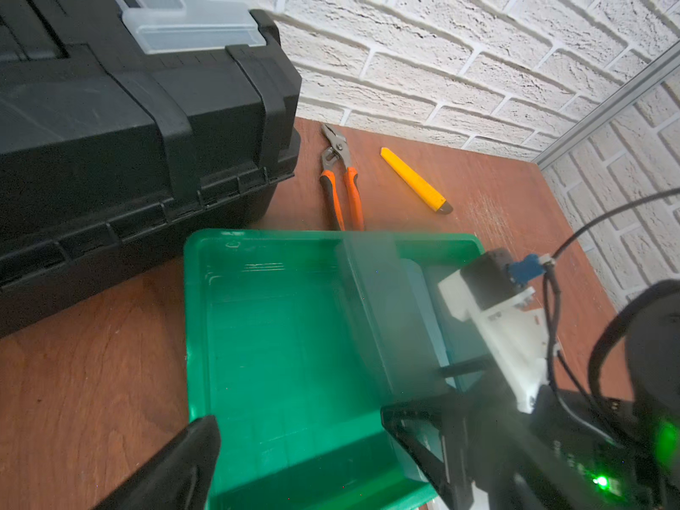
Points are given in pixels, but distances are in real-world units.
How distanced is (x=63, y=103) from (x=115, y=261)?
0.118 metres

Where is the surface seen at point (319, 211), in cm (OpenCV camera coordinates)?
(-2.7, -5.6, 39.6)

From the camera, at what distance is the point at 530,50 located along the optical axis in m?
0.471

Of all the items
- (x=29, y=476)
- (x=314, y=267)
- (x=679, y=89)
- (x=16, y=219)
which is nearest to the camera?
(x=16, y=219)

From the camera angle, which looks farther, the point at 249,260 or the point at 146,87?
the point at 249,260

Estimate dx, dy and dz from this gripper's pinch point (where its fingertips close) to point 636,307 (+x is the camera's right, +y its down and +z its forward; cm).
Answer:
(13.2, -3.1, 3.0)

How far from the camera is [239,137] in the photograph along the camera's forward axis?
21.4cm

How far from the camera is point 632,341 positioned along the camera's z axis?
0.411 feet

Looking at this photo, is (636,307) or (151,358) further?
(151,358)

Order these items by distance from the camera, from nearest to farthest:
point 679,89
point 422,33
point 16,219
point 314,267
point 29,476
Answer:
point 16,219 < point 29,476 < point 314,267 < point 422,33 < point 679,89

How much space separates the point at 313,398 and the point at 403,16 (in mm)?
459

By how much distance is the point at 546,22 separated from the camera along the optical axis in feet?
1.430

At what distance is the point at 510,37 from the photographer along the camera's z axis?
17.53 inches

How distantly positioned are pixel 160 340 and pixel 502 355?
0.282m

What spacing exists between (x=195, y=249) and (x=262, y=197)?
86 millimetres

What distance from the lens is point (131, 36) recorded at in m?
0.171

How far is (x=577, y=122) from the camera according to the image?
660mm

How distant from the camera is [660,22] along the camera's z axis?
1.560ft

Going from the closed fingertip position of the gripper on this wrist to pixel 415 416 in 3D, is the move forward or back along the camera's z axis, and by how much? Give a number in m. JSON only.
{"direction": "forward", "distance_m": 0.112}

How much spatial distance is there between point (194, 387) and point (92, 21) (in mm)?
214

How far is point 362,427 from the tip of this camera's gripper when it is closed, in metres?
0.225

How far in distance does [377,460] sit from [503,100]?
24.36 inches

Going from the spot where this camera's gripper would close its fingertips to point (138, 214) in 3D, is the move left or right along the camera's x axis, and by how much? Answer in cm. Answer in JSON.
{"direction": "left", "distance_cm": 13.8}

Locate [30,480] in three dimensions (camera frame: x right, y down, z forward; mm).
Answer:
(-215, 147, 205)

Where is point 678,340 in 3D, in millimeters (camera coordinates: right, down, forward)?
(141, 33, 111)

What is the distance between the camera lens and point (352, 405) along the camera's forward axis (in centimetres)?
29.4

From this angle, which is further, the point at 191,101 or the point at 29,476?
the point at 29,476
